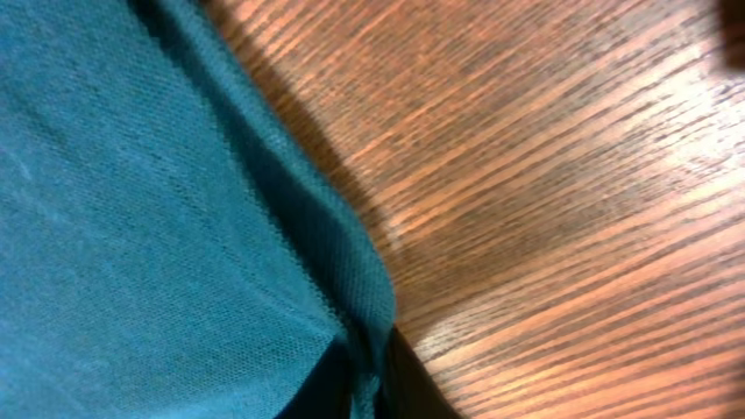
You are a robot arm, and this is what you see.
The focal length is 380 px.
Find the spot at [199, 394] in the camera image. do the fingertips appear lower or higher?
The fingertips are higher in the camera image.
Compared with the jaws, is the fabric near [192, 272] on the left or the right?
Left, no doubt.
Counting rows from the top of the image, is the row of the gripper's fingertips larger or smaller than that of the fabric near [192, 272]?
The row number is larger for the gripper's fingertips.
